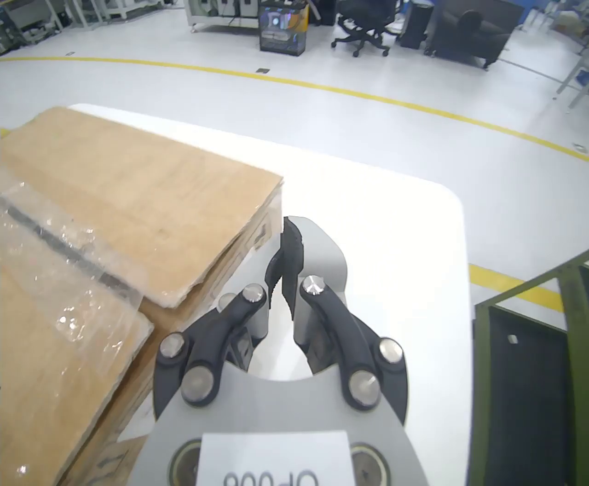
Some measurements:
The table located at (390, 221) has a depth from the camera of 347 mm.
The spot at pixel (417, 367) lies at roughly 237 mm from the camera.
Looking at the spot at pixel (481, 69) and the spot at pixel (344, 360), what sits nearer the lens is the spot at pixel (344, 360).
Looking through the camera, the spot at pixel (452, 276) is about 294 mm away.
